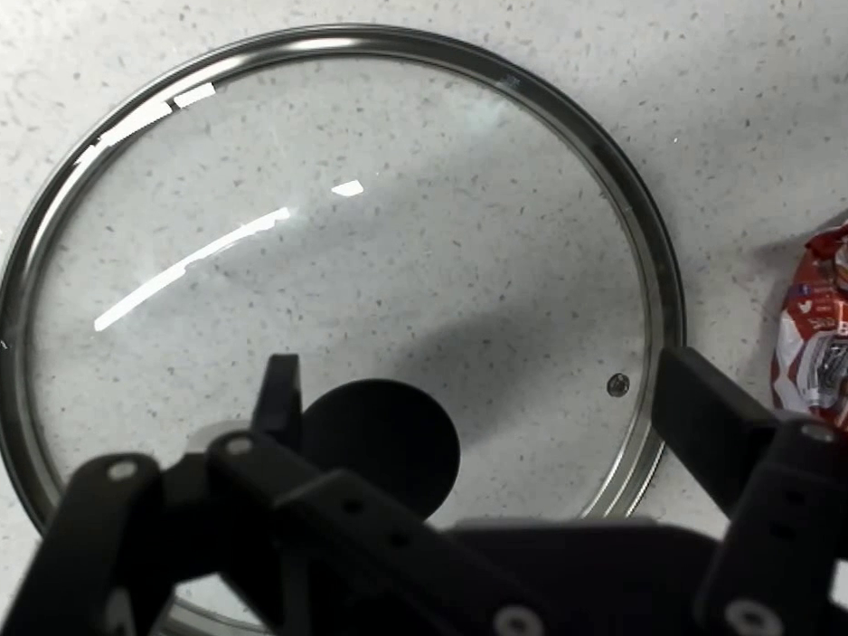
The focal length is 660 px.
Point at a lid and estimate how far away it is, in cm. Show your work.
Location: (350, 200)
Opposite edges: (5, 273), (677, 276)
Apparent size = √((677 - 5)² + (276 - 273)²) = 672 px
Actual size ≈ 26.9 cm
Depth = focal length × actual size / apparent size = 660 × 26.9 / 672 = 26.4 cm
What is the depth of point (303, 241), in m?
0.260
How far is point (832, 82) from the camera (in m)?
0.265
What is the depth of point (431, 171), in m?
0.257
